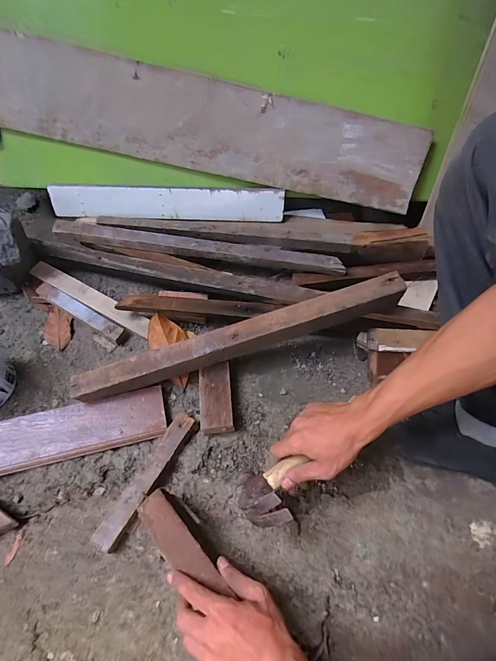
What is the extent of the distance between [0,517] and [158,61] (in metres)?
0.919

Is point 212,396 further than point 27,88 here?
No

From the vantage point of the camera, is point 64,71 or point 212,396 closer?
point 212,396

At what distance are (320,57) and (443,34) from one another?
270 mm

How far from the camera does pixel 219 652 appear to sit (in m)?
0.341

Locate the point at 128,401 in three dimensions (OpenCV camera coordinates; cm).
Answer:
(-20.1, 11.9, 57.1)

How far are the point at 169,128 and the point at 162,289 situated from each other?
325 millimetres

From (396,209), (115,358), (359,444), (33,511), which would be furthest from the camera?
(396,209)

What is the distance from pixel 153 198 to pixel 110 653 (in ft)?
2.440

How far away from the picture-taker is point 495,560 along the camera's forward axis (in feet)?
1.548

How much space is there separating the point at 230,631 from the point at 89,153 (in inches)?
32.33

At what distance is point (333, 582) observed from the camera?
0.456 m

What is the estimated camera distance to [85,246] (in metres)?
0.698

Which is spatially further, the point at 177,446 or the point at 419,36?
the point at 419,36

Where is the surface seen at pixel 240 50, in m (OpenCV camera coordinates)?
(-0.015, -0.593, 0.721)

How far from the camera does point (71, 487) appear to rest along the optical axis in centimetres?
52.1

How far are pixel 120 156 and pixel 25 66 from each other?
0.671 ft

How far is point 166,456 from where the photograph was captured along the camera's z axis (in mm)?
521

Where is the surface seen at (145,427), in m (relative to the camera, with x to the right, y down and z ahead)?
(-0.167, 0.157, 0.554)

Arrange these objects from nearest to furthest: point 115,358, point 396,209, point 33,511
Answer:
1. point 33,511
2. point 115,358
3. point 396,209

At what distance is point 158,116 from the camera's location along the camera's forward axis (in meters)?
0.680

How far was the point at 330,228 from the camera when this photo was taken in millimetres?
747

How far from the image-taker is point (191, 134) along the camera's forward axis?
69.8 cm
